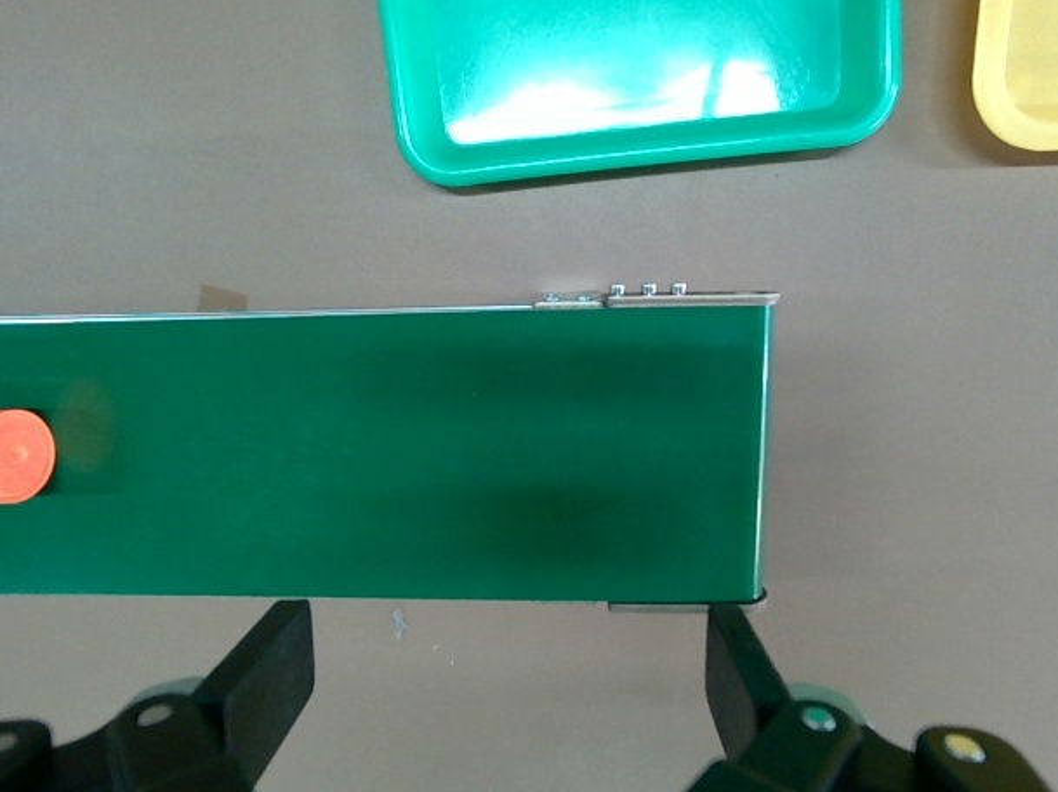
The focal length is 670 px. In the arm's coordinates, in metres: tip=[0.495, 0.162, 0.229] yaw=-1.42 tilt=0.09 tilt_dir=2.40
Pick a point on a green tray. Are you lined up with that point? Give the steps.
Green tray: pixel (539, 66)
Spot straight below the gripper: (559, 442)
Error right in the picture ≈ -0.013 m
Error up in the picture ≈ 0.189 m
Picture right, in the arm's axes = (cos(yaw), sin(yaw)) = (cos(-1.42), sin(-1.42)) = (0.150, -0.989)
Picture up, in the arm's axes = (-sin(yaw), cos(yaw)) = (0.989, 0.150)
Move = error right * picture right + error up * picture up = -0.013 * (0.150, -0.989) + 0.189 * (0.989, 0.150) = (0.185, 0.041) m
New position = tip + move = (0.495, 0.162) + (0.185, 0.041) = (0.680, 0.203) m
Length of the move = sqrt(0.185^2 + 0.041^2) = 0.189 m
Lined up (within 0.02 m)? 0.189 >= 0.02, so no
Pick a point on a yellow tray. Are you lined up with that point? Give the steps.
Yellow tray: pixel (1044, 32)
Spot straight below the gripper: (559, 442)
Error right in the picture ≈ 0.243 m
Error up in the picture ≈ 0.199 m
Picture right, in the arm's axes = (cos(yaw), sin(yaw)) = (cos(-1.42), sin(-1.42)) = (0.150, -0.989)
Picture up, in the arm's axes = (-sin(yaw), cos(yaw)) = (0.989, 0.150)
Move = error right * picture right + error up * picture up = 0.243 * (0.150, -0.989) + 0.199 * (0.989, 0.150) = (0.233, -0.210) m
New position = tip + move = (0.495, 0.162) + (0.233, -0.210) = (0.728, -0.048) m
Length of the move = sqrt(0.233^2 + (-0.210)^2) = 0.314 m
Lined up (within 0.02 m)? 0.314 >= 0.02, so no
